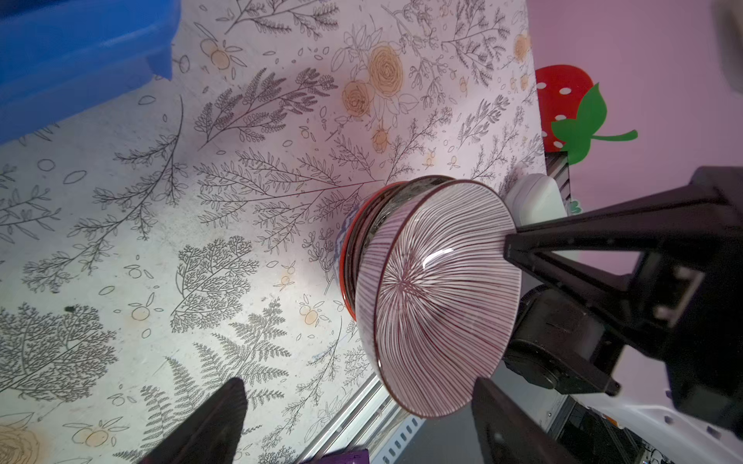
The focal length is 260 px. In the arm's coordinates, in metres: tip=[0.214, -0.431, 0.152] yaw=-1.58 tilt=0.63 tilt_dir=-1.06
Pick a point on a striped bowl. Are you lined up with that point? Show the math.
Striped bowl: at (442, 296)
Spot straight below the gripper: (264, 284)
Gap right in the picture ≈ 0.097 m
Gap up in the picture ≈ 0.001 m
Picture right, in the arm's axes = (cos(yaw), sin(yaw)) = (cos(-1.58), sin(-1.58)) = (-0.009, -1.000)
Picture up, in the arm's axes = (-sin(yaw), cos(yaw)) = (1.000, -0.009)
Move = gap right * picture right + gap up * picture up = 0.097 * (-0.009, -1.000) + 0.001 * (1.000, -0.009) = (0.000, -0.097) m
Target = tip + move = (0.214, -0.431) + (0.000, -0.097) = (0.214, -0.528) m
Distance to move = sqrt(0.000^2 + (-0.097)^2) = 0.097 m
Lined up (within 0.02 m)? 0.097 >= 0.02, so no
